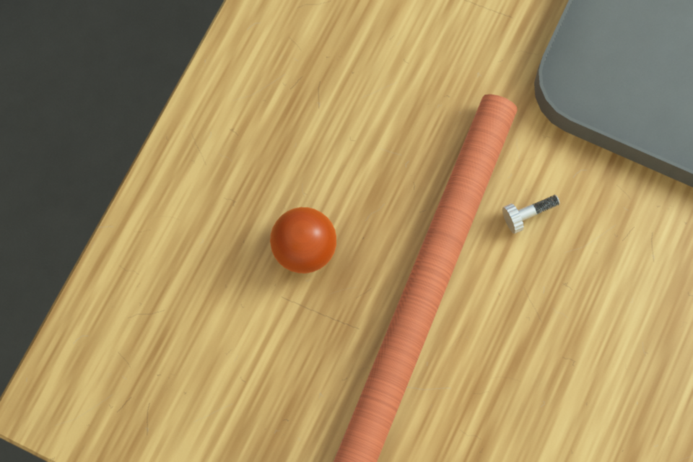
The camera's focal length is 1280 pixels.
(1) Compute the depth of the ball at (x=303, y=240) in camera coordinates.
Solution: The camera is 0.800 m from the ball at (x=303, y=240).
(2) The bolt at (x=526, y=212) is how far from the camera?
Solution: The bolt at (x=526, y=212) sits about 0.836 m away.
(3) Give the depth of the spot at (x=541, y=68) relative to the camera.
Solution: Maybe 0.856 m.
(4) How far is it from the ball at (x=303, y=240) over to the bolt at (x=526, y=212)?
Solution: I get 0.150 m.
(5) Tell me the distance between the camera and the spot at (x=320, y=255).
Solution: 0.806 m.
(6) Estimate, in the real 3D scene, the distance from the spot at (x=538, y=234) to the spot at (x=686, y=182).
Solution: It's about 0.106 m.
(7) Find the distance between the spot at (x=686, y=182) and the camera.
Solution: It's roughly 0.854 m from the lens.
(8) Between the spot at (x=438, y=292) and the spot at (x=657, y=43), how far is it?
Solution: About 0.239 m apart.
